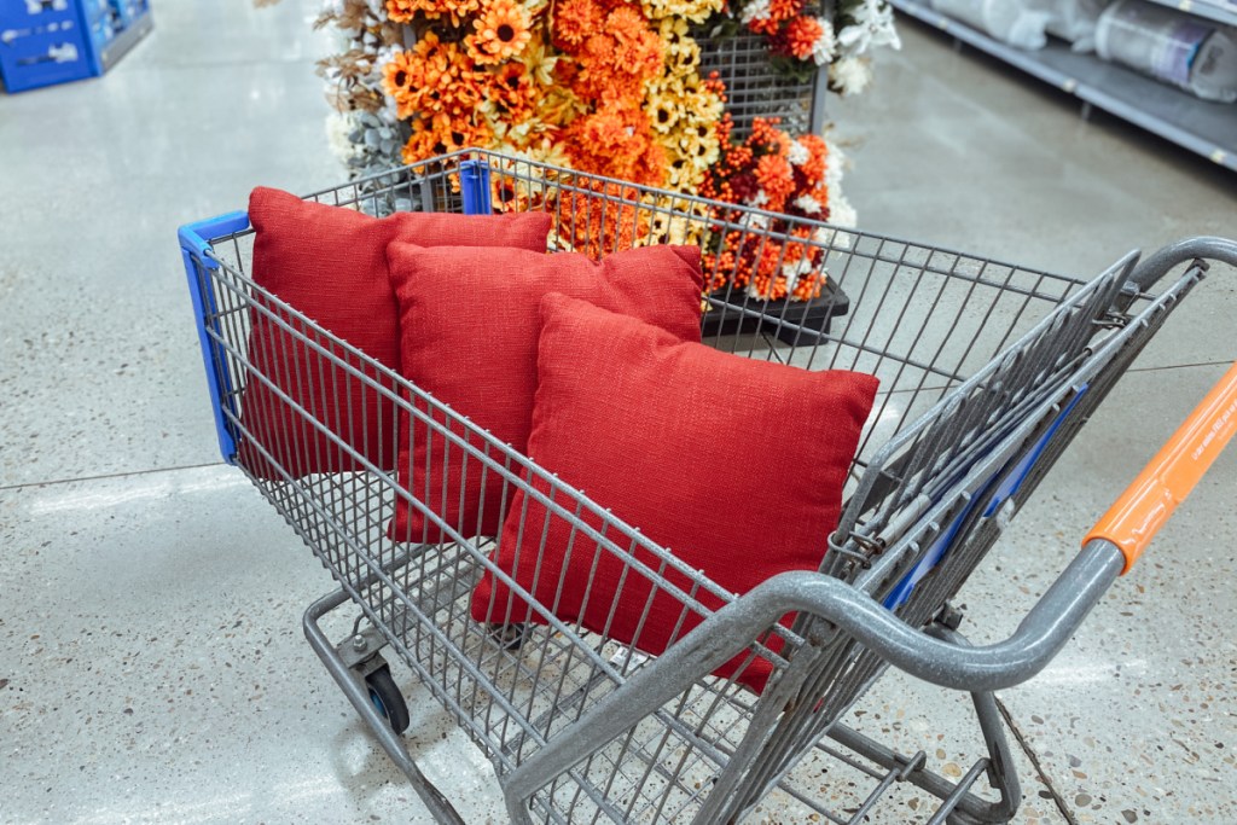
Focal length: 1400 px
Between the red throw pillow at column 672, row 474 and the blue plastic flap on cart at column 209, row 311, which is nearer the lens? Format: JSON -> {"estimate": "red throw pillow"}
Measure the blue plastic flap on cart at column 209, row 311 for me, longest side. (in metres) Format: JSON -> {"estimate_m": 0.35}
